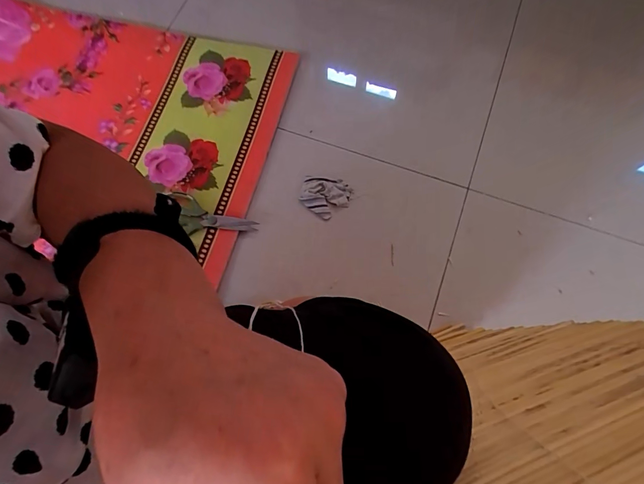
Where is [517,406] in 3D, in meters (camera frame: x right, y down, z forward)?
(0.179, 0.150, 0.324)

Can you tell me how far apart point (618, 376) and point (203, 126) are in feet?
2.837

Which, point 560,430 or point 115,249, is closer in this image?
point 115,249

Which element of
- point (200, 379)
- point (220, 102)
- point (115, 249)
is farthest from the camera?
point (220, 102)

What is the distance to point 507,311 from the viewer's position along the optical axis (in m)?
0.664

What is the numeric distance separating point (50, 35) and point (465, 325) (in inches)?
45.83

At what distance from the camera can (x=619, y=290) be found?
66.7cm

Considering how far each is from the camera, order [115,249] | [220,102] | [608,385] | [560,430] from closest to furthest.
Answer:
1. [115,249]
2. [560,430]
3. [608,385]
4. [220,102]

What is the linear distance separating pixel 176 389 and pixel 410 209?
68.1cm

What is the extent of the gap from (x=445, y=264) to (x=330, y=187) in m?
0.282

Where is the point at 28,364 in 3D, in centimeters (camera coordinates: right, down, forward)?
(-18.3, 7.6, 22.1)

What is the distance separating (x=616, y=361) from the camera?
361 mm

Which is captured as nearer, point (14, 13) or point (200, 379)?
point (200, 379)

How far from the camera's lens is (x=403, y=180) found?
2.513 ft

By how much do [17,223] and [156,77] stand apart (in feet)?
2.584

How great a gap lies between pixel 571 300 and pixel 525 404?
44.4cm

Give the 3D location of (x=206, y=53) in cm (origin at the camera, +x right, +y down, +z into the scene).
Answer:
(-28.1, -46.0, 86.7)

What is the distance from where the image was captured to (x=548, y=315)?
2.153 ft

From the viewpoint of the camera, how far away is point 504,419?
12.07 inches

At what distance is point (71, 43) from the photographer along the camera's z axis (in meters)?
0.857

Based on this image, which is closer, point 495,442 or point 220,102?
point 495,442

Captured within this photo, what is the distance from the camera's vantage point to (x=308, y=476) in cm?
9.6

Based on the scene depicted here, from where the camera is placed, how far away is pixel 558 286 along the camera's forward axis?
2.199 ft
